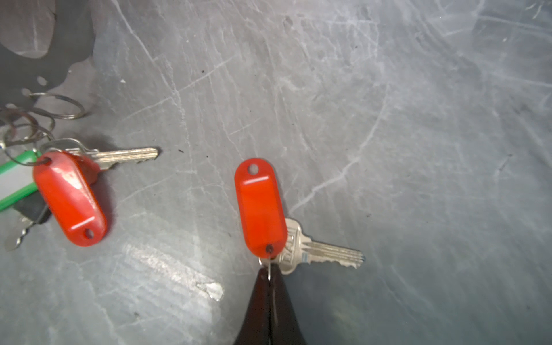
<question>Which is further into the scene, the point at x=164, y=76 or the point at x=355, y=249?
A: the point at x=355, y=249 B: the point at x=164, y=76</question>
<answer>B</answer>
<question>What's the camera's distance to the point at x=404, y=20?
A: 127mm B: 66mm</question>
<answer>A</answer>
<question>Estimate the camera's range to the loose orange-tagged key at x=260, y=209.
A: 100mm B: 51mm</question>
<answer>A</answer>
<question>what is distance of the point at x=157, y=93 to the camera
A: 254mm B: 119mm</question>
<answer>B</answer>
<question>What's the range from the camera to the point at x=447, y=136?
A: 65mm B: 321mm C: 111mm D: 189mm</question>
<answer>C</answer>
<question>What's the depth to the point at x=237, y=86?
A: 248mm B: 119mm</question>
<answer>B</answer>
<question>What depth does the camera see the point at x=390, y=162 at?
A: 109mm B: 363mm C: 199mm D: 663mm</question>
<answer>A</answer>
